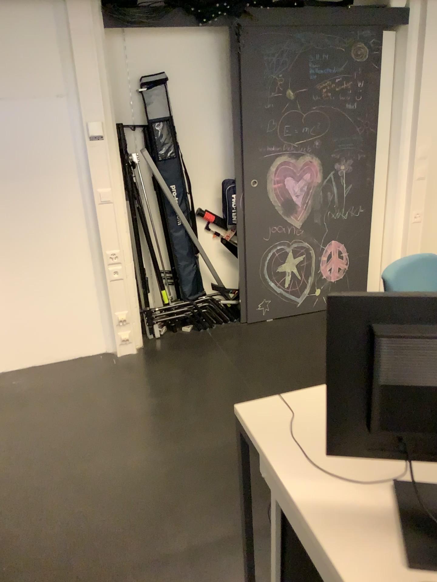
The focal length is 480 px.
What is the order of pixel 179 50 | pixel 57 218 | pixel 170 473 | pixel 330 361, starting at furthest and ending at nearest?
pixel 179 50, pixel 57 218, pixel 170 473, pixel 330 361

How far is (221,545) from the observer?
181cm

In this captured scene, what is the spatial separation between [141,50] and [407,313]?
2.90 meters

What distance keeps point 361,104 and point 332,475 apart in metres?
2.93

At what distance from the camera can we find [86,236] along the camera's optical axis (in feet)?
10.1

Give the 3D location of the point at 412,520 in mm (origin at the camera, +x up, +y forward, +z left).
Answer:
(-472, 966, -389)

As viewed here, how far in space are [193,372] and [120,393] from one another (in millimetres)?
469

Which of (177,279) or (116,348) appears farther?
(177,279)

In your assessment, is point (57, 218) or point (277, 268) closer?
point (57, 218)

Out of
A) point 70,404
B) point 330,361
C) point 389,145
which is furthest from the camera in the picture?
point 389,145

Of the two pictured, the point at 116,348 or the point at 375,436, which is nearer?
the point at 375,436

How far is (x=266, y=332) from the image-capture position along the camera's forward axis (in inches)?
140

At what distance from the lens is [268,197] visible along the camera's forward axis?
338 cm

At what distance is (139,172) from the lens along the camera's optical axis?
3213mm

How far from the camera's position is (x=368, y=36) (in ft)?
10.6

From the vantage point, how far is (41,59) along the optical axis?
8.82 ft

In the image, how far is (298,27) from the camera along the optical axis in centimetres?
307

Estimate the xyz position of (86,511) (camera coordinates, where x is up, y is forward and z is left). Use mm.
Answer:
(-947, 2014, 546)

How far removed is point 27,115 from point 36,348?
4.80 feet

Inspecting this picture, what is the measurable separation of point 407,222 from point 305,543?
3.18m

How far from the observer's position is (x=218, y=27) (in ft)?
10.5

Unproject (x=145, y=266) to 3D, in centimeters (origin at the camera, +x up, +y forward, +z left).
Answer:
(13, 337, 50)

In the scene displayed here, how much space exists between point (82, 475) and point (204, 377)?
0.99 meters
